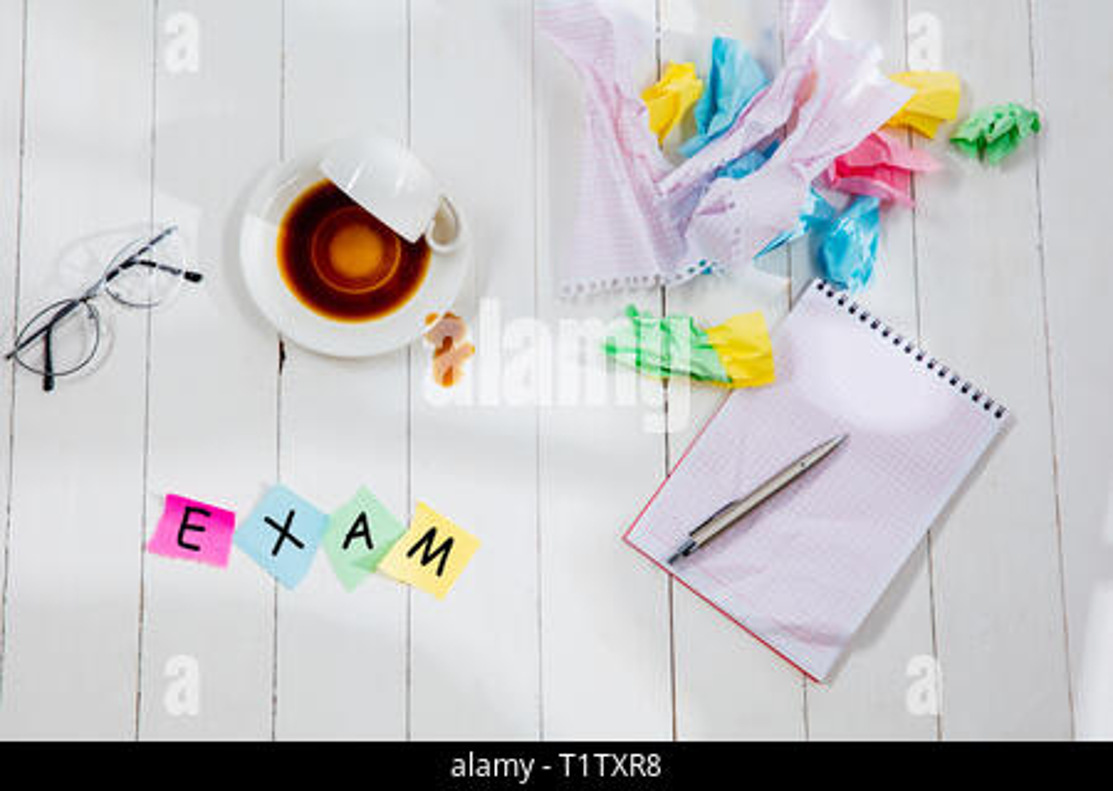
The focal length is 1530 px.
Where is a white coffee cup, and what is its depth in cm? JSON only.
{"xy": [396, 191], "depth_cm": 92.4}
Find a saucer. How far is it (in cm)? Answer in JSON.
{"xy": [300, 315], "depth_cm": 95.9}
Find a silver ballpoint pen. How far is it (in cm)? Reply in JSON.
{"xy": [753, 500], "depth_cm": 97.8}
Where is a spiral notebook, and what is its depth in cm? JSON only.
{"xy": [829, 505], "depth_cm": 98.7}
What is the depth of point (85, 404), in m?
0.976
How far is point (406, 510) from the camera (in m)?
0.979
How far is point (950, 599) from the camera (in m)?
0.995
